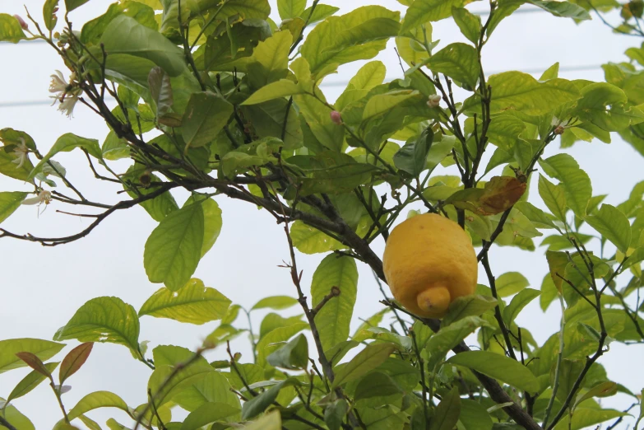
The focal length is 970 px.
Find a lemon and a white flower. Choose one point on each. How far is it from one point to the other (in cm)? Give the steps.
Lemon: at (429, 264), depth ≈ 70.5 cm
White flower: at (64, 92), depth ≈ 73.9 cm
Gap across the image ≈ 30.2 cm
Depth gap = 73.9 - 70.5 = 3.4 cm
Distance = √(gap across the image² + depth gap²) = √(30.2² + 3.4²) = 30.4 cm
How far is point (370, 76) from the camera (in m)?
0.959
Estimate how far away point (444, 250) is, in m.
0.712
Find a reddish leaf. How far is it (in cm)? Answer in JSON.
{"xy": [500, 194], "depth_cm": 75.6}
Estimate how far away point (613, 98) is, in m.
0.840
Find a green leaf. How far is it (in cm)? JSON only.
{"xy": [336, 304], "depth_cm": 87.6}
